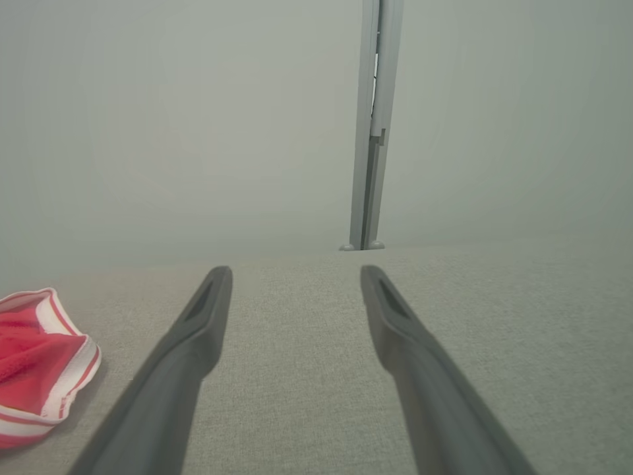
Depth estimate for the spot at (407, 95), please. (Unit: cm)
It's 65.9 centimeters away.
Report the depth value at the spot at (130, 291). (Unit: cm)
Close to 36.2 centimeters.
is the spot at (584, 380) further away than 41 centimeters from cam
No
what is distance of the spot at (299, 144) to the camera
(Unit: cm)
The camera is 65.7 centimeters from the spot at (299, 144).
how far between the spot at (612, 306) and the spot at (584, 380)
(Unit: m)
Around 0.144 meters.
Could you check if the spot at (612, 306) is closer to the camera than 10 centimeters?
No
